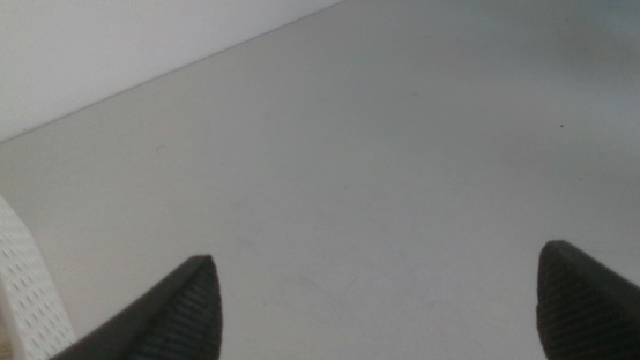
What's the fingertip-to-target distance if the target is the white perforated plastic basket at (35, 315)?
34.7 cm
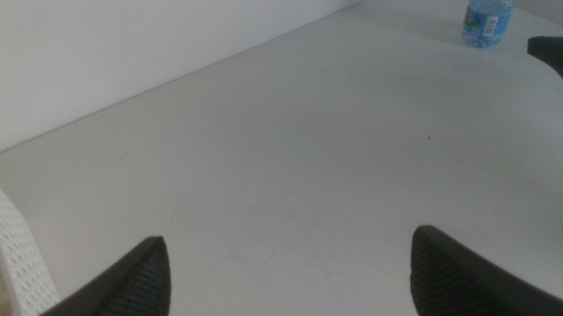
What's the fingertip-to-target distance if the target is the white perforated plastic basket at (26, 279)?
34.7 cm
